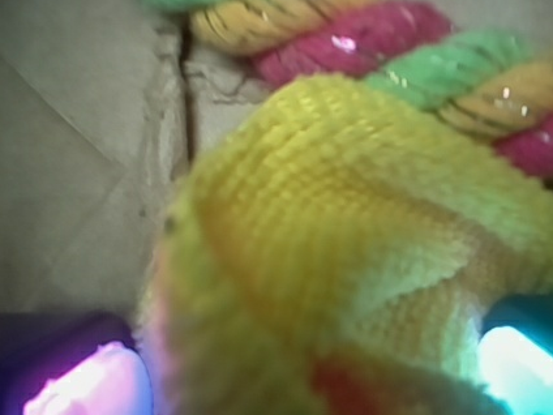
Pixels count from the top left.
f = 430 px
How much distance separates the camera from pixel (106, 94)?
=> ~7.4 cm.
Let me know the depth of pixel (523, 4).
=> ~6.3 cm.
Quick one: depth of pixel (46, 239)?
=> ~7.8 cm.
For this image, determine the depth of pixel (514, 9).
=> ~6.4 cm.
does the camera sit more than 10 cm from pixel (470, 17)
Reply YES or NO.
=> NO.
